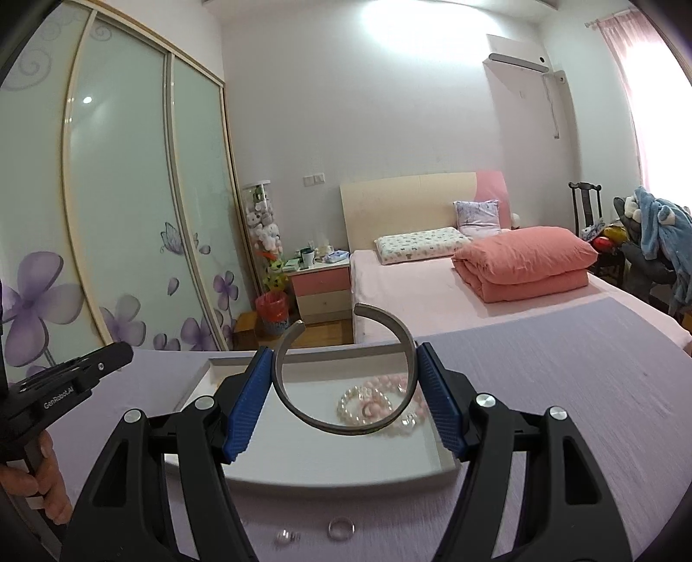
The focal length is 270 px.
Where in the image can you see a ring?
(341, 528)

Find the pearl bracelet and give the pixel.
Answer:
[346,407]

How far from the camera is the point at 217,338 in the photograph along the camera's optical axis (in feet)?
5.173

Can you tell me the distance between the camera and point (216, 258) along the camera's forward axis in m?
1.711

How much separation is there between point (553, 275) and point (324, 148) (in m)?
1.892

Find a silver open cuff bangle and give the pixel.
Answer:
(341, 429)

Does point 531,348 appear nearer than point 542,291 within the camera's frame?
Yes

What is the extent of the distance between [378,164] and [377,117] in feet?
1.378

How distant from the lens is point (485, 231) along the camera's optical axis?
187.1 centimetres

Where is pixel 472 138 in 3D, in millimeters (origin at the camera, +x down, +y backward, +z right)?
(-1265, -1925, 1115)

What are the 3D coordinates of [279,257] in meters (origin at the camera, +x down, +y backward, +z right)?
(-0.198, -2.175, -0.554)

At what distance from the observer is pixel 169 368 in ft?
1.359

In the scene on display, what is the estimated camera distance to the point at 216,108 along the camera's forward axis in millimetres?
1731

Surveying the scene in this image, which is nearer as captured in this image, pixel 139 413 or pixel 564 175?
pixel 139 413

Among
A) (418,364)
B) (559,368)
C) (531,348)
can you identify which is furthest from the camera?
(531,348)

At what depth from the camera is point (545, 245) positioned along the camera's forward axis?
986mm

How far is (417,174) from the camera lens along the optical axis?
6.756 feet

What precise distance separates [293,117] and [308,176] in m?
0.556

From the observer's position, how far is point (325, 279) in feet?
6.517

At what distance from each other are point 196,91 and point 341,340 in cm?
217.8
